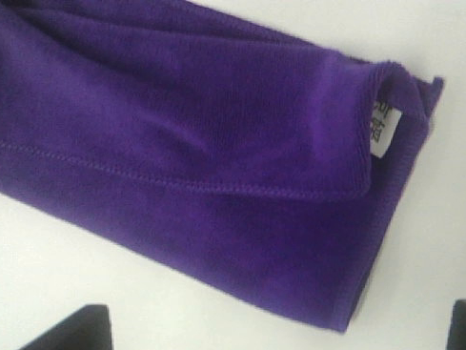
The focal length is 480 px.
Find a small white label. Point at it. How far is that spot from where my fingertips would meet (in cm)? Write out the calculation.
Where the fingertips would meet: pixel (278, 336), depth ≈ 12.0 cm
Small white label: pixel (384, 129), depth ≈ 21.7 cm
Forward = object depth − fingertip depth = 21.7 − 12.0 = 9.7 cm
Right of the fingertips ≈ 4.8 cm
Down from the fingertips ≈ -6.9 cm
Total distance = √(forward² + right² + down²) = √(9.7² + 4.8² + (-6.9)²) = 12.8 cm
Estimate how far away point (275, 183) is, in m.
0.224
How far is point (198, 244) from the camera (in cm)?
23.3
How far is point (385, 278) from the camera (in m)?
0.226
